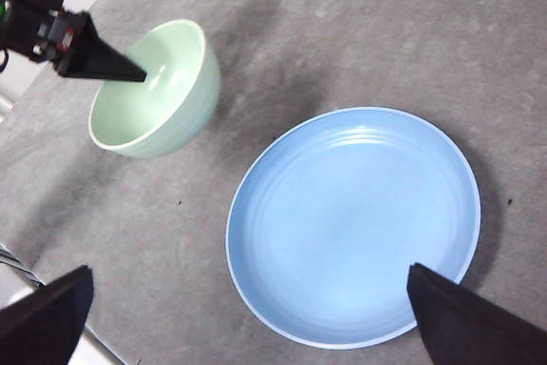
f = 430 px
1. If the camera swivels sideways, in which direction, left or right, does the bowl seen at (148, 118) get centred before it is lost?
left
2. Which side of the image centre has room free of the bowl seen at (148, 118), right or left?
right
